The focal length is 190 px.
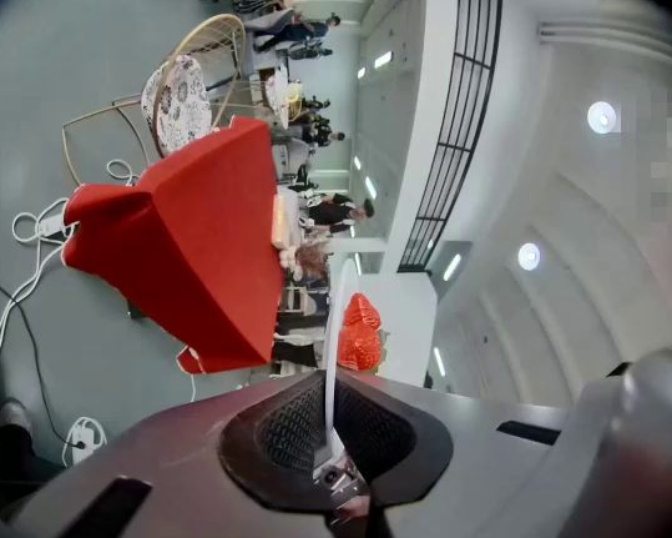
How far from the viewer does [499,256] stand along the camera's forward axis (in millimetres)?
3752

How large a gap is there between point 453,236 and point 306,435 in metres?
5.12

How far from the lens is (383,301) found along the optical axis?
3994mm

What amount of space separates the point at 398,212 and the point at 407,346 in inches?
100.87

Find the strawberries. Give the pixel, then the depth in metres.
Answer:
(358, 332), 0.114 metres

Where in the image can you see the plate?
(332, 330)

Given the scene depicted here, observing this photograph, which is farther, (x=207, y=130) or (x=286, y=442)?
(x=207, y=130)

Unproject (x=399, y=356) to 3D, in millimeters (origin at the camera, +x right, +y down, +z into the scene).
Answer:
(1175, 1585, 3170)

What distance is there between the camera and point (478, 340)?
4312mm

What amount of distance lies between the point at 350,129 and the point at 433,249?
4558mm

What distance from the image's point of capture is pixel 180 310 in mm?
326

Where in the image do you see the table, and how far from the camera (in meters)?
(202, 242), 0.297 meters

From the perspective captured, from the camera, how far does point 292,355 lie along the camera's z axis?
2.26 m

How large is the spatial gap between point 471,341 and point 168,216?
6277 millimetres

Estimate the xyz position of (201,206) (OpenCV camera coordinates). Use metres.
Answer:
(-0.242, -0.116, 0.289)

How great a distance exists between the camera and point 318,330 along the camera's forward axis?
10.623 ft

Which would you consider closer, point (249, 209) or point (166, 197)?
point (166, 197)

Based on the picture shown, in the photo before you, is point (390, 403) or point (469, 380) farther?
point (469, 380)

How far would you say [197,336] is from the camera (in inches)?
16.61

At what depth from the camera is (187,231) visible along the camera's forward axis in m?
0.25
